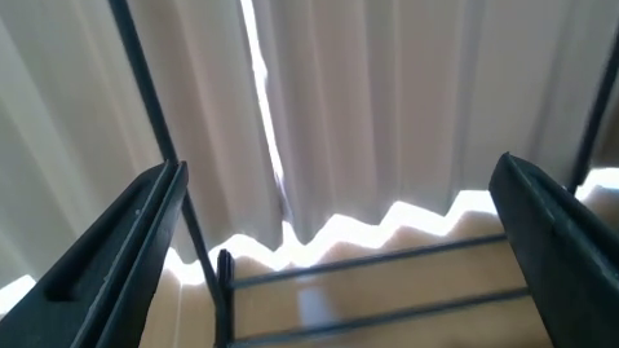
> What distance separates the surface at column 154, row 70 from the camera in cm?
79.6
> What's the depth to the surface at column 62, row 236 in cm?
105.3
> How far does the camera sit from the surface at column 265, row 117 in cm?
87.4
